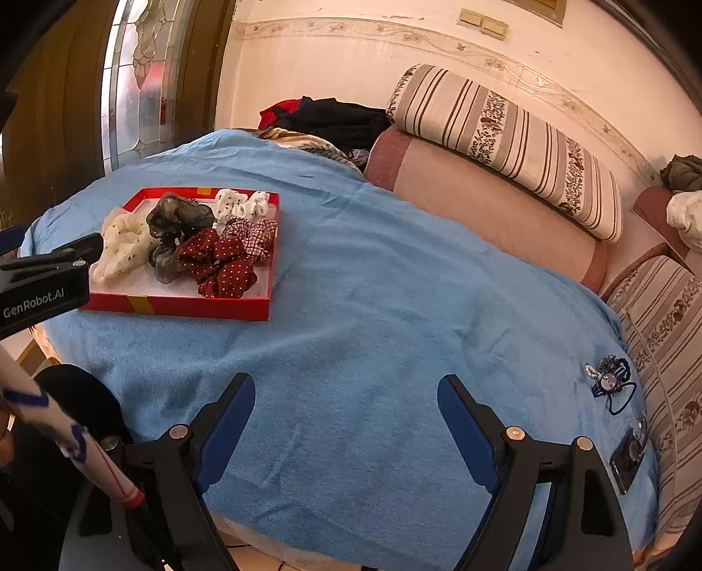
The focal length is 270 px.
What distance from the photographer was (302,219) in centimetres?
42.8

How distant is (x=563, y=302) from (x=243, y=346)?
25.28 inches

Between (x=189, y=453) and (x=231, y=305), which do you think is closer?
(x=189, y=453)

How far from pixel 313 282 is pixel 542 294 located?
1.607ft

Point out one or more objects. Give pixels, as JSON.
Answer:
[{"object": "charm", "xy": [610, 381]}]

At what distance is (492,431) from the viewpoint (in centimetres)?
7.1

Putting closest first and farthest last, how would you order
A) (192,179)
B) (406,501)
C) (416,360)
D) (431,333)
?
(406,501)
(416,360)
(431,333)
(192,179)

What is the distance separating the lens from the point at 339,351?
0.865 ft

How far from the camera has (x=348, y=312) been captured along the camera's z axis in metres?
0.31

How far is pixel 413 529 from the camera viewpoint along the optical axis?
14.9 centimetres

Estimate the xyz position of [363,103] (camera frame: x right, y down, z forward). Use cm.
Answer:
(6.1, -73.3, 79.1)

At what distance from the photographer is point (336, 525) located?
145 mm

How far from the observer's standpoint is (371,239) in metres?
0.42

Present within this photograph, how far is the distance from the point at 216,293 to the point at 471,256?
44.7 cm

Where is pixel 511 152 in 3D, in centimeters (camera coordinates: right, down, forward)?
(40.4, -36.9, 49.0)

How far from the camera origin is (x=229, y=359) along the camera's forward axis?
21.8 cm

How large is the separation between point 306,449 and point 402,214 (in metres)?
0.50

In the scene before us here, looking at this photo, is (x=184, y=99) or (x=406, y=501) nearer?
(x=406, y=501)
